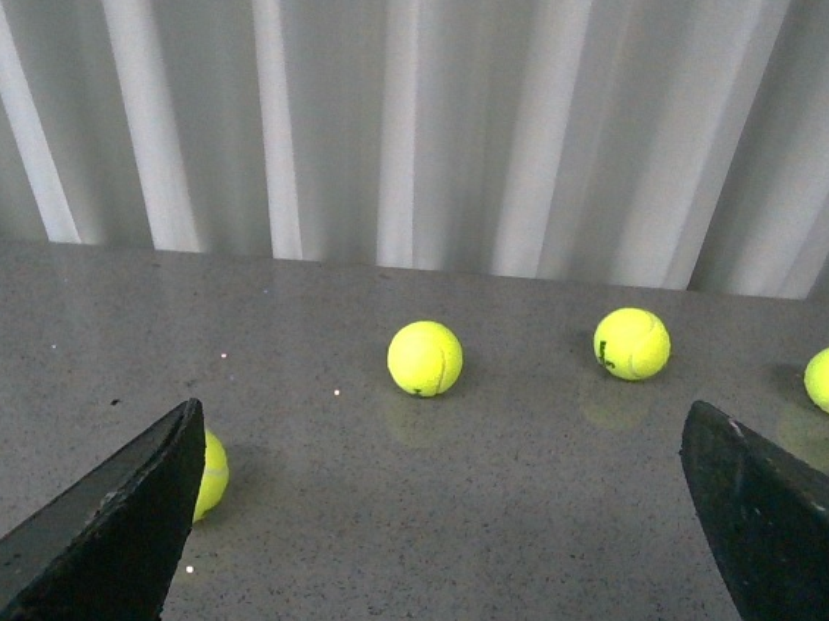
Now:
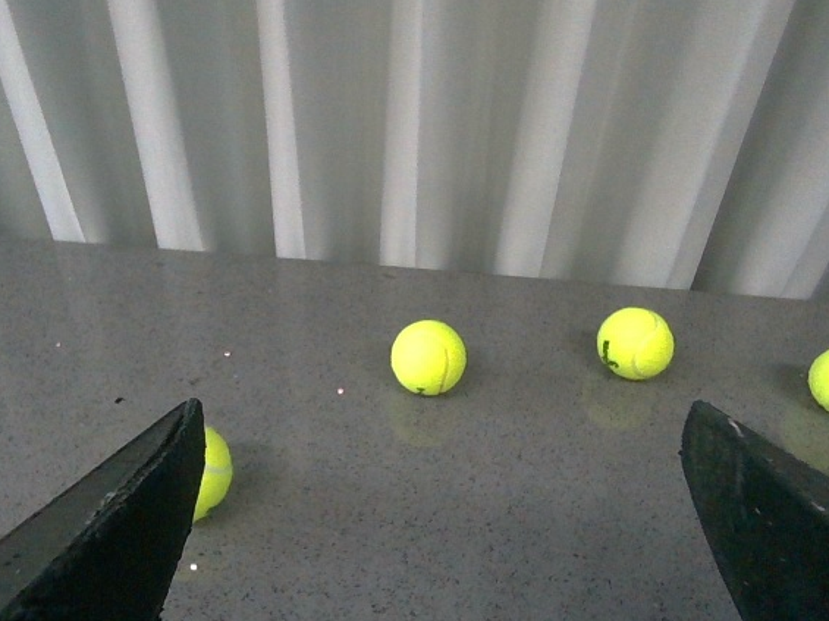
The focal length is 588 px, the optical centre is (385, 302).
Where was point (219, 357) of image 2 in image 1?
[215, 358]
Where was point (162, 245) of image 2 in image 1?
[158, 247]
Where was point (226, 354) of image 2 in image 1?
[223, 355]
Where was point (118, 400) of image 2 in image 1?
[114, 401]
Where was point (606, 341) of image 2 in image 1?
[603, 341]
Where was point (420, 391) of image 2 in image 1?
[417, 392]
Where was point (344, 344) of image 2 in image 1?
[340, 345]
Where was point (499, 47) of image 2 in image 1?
[495, 48]
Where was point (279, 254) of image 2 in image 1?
[276, 255]
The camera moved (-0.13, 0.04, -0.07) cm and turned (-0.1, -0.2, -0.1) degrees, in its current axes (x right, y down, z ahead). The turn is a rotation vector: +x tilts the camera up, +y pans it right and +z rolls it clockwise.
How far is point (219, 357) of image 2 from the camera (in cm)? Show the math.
Same point in image 1: (215, 358)
Lens distortion: small
With the camera's turn undone = (215, 358) rotated by (0.1, 0.2, 0.1) degrees = (217, 357)
Parallax in x = 217 - 219 = -2 px, too small to triangulate
Depth ≈ 58.3 cm
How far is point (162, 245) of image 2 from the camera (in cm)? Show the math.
Same point in image 1: (158, 247)
Lens distortion: small
With the camera's turn undone = (158, 247) rotated by (0.1, 0.2, 0.1) degrees = (160, 246)
Parallax in x = 160 - 162 = -2 px, too small to triangulate
Depth ≈ 79.6 cm
